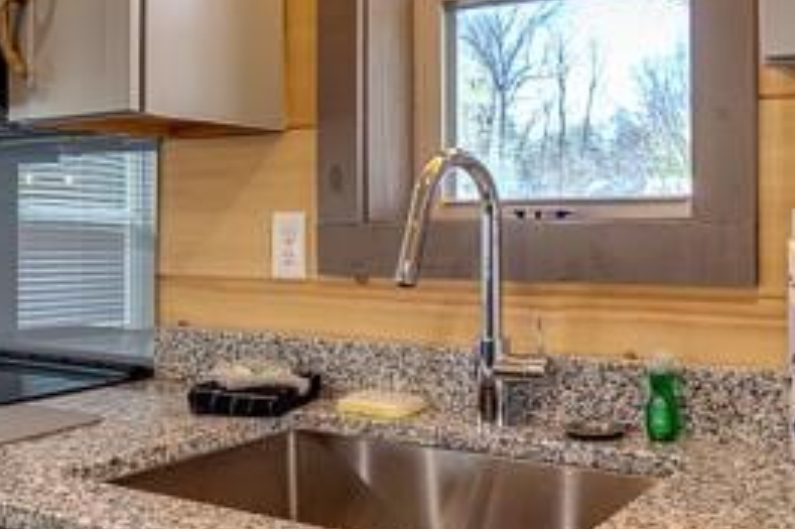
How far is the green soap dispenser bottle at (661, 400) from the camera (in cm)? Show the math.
Edges: (664, 357), (664, 443)
Real span ≈ 12.0 cm
Span in pixels = 443 − 357 = 86 px
Focal length ≈ 970 px
Distance from the camera = focal length × real span ÷ span in pixels = 970 × 12.0 ÷ 86 = 135.3 cm
